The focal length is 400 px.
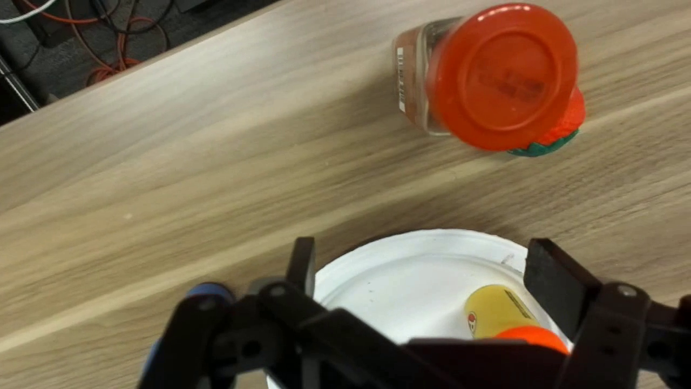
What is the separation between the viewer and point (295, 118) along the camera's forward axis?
0.23 meters

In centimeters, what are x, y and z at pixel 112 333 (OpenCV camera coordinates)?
(-16.4, 9.5, 27.6)

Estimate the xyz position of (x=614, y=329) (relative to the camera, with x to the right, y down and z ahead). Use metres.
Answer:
(0.061, 0.031, 0.091)

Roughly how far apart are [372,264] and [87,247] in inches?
7.20

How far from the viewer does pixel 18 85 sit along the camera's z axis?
1.15m

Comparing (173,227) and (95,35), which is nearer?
(173,227)

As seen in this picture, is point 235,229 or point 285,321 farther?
point 235,229

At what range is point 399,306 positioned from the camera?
27.2cm

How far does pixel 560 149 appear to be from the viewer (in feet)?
0.78

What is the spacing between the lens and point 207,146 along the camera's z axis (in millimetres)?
234

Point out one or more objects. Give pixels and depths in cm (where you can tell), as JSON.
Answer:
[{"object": "spice jar", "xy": [478, 78], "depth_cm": 12.0}, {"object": "white plate", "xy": [399, 297], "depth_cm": 26.9}, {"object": "blue bottle", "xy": [210, 289]}]

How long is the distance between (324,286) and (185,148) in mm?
117

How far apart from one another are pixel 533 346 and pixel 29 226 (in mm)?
289

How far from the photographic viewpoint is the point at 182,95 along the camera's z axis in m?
0.22

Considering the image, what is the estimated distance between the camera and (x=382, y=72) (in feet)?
0.73

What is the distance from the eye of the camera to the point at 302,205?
24.7cm

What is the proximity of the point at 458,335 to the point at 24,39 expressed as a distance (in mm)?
1481

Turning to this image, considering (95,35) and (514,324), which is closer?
(514,324)
